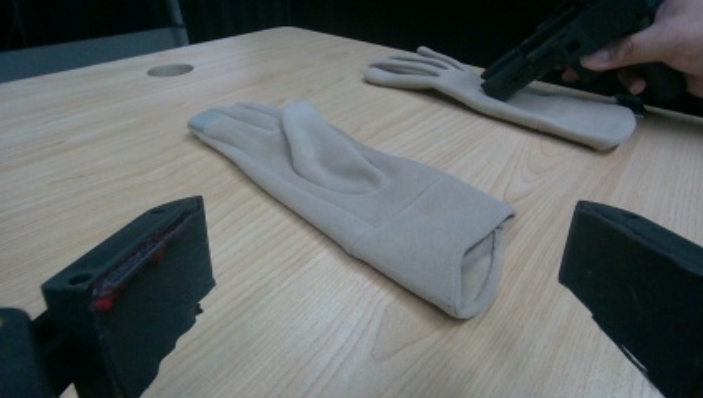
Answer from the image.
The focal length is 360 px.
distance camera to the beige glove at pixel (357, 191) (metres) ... 0.23
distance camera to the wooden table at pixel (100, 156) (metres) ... 0.25
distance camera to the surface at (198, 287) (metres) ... 0.08
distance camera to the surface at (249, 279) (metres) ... 0.17
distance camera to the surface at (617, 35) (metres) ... 0.26
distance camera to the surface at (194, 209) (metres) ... 0.08
